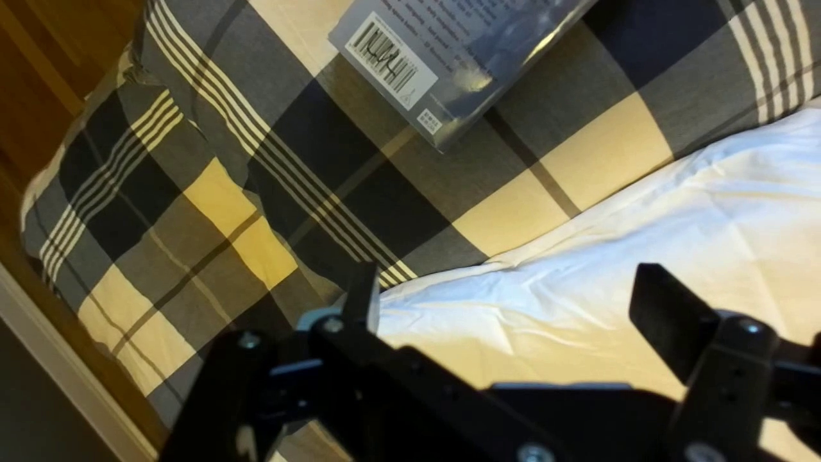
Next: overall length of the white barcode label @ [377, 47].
It measures roughly 5.8 cm.
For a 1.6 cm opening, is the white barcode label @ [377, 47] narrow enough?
no
